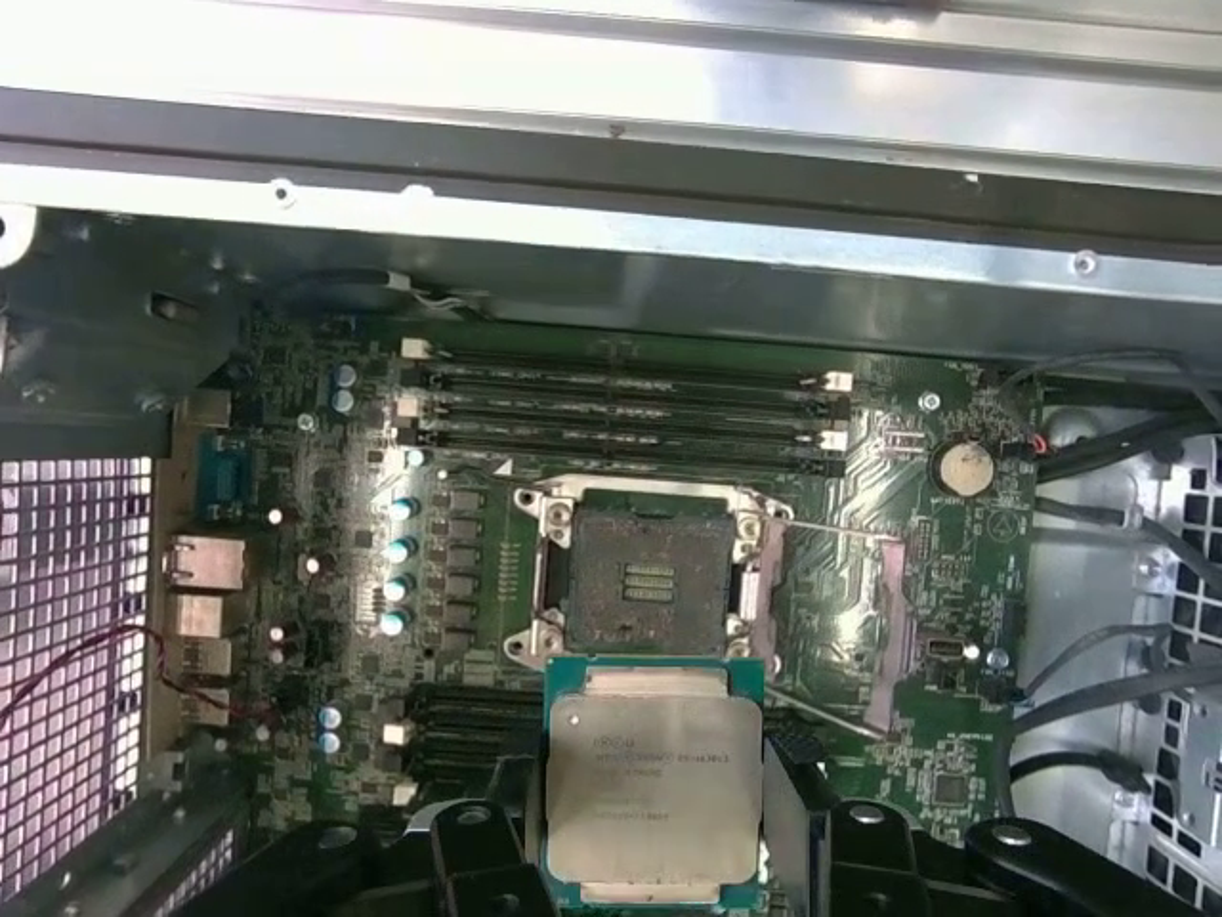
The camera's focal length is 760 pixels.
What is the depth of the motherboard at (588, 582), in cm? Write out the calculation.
True size ~ 28.6 cm
Edges: (246, 571), (1023, 597)
Size in pixels = sqrt((1023 - 246)**2 + (597 - 571)**2) = 777 px
Depth = focal length * true size / size in pixels = 760 * 28.6 / 777 = 28.0 cm
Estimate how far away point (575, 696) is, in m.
0.151
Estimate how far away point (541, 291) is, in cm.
22.7
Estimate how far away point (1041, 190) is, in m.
0.129
